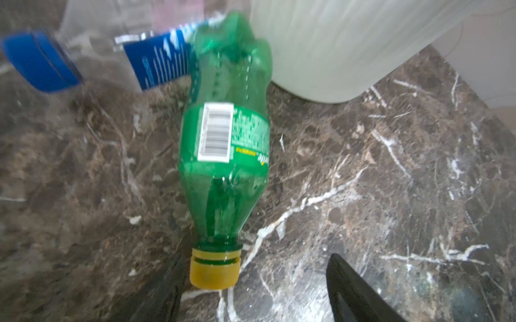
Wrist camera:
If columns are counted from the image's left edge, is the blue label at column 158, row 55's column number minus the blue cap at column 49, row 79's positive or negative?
positive
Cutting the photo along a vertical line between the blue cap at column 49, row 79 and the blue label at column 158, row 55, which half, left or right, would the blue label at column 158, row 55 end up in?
right
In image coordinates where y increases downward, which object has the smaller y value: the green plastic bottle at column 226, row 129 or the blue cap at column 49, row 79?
the blue cap
